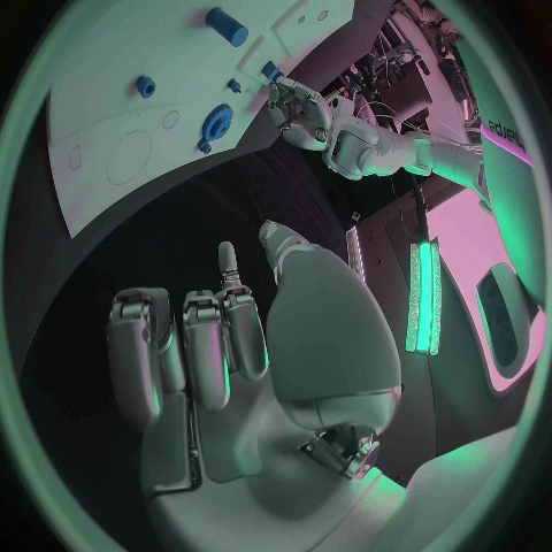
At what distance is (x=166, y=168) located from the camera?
0.19m

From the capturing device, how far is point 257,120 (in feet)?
1.17

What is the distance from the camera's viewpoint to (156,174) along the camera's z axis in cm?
18.3

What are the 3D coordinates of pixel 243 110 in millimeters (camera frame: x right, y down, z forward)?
(-58, -269, 246)

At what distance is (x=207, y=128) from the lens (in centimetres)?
19.1

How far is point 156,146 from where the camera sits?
0.14m

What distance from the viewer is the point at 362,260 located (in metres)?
2.54

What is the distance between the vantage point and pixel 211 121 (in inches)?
7.29

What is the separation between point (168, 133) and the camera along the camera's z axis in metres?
0.14

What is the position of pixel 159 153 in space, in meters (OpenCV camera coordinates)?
(-0.157, -0.137, 0.157)

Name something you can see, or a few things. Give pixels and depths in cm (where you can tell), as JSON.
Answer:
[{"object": "board", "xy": [104, 128]}, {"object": "gear", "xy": [216, 121], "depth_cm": 19.4}]

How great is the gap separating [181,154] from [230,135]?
0.15m
